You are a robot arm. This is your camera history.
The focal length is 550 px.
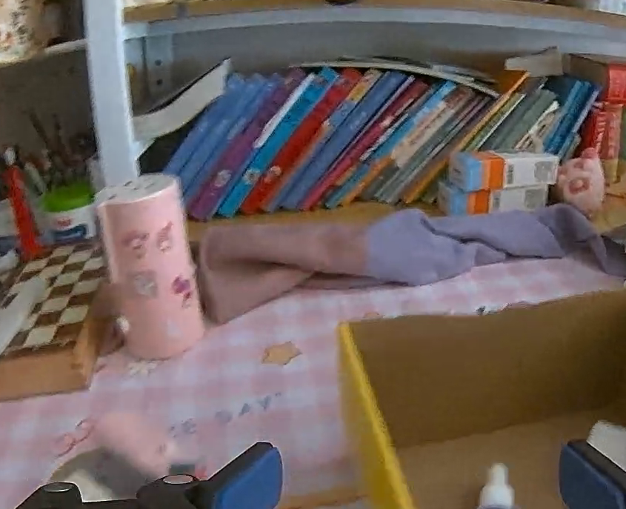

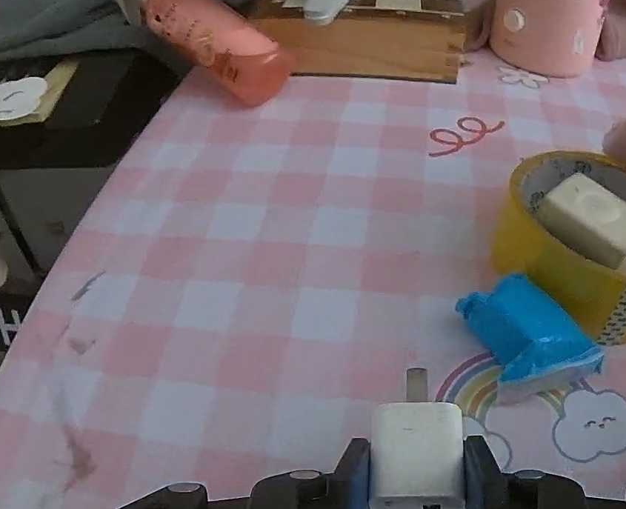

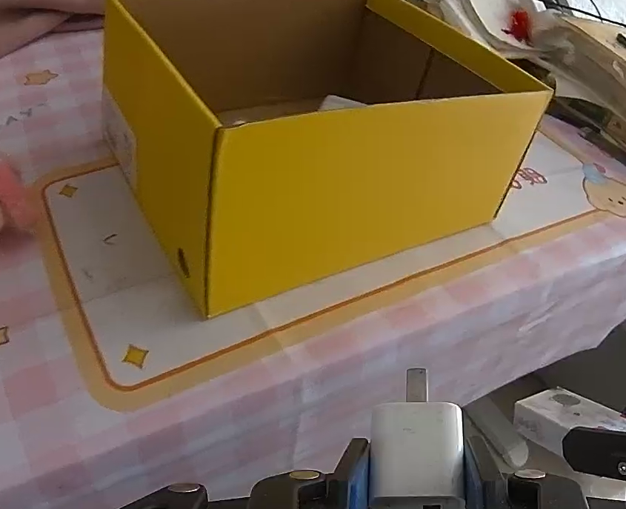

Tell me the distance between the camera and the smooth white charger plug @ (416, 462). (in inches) 4.9
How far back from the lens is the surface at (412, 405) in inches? 5.4
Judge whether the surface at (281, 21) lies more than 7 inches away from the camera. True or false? true
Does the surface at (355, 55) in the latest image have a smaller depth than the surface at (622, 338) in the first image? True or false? false
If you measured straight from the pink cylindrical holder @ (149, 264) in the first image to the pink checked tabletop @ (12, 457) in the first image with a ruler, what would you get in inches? 8.3
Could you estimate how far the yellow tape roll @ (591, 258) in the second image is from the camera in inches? 7.6
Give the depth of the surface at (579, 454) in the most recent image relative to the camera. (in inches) 7.0
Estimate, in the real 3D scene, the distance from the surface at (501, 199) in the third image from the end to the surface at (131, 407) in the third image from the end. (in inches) 20.3
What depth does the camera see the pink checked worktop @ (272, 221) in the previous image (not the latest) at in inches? 10.7
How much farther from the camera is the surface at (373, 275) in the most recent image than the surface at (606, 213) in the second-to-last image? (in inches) 5.9
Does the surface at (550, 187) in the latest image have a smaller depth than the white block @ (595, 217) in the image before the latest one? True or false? false
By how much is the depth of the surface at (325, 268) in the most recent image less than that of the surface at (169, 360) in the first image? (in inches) 7.6
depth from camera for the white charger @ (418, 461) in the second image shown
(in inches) 4.9
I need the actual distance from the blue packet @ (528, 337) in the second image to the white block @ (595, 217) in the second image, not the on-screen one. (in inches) 2.1
